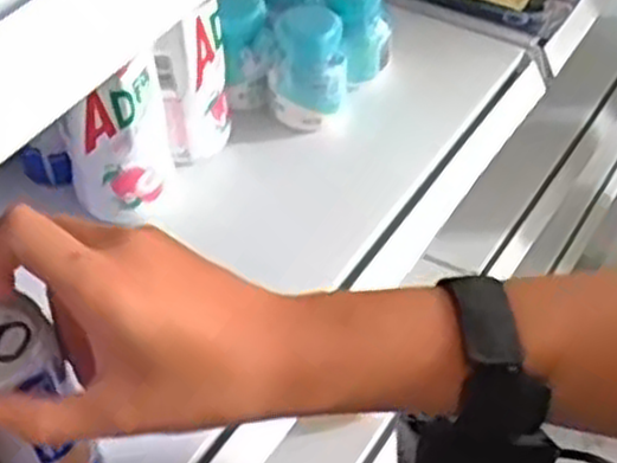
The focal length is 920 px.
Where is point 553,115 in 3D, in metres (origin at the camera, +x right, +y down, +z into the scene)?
(0.290, -0.137, 1.099)

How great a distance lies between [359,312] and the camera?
0.389 metres

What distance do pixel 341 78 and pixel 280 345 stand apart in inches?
12.61

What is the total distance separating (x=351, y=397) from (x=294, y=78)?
30.6 centimetres

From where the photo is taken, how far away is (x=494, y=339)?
0.378 metres

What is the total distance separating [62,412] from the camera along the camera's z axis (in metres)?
0.364

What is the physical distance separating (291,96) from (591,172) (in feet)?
2.717

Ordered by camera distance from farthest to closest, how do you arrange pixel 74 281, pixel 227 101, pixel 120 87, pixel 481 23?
1. pixel 481 23
2. pixel 227 101
3. pixel 120 87
4. pixel 74 281

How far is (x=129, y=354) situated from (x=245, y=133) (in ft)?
1.084

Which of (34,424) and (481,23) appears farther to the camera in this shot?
(481,23)

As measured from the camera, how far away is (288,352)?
14.68 inches

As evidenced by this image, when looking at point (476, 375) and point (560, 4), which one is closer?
point (476, 375)

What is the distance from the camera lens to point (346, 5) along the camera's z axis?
2.169 feet

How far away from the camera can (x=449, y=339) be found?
37.5 centimetres

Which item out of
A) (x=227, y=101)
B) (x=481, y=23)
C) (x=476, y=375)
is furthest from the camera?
(x=481, y=23)

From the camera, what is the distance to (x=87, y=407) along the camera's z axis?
0.363 m

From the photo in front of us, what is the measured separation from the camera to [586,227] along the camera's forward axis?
5.013ft

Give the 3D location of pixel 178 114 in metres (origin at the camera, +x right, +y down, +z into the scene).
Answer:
(-0.085, -0.077, 0.604)

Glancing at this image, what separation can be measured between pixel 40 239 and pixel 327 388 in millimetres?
127

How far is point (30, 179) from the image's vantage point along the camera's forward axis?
624mm

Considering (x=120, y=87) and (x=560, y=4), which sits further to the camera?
(x=560, y=4)

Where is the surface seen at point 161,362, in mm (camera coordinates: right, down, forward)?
(-56, 50, 352)
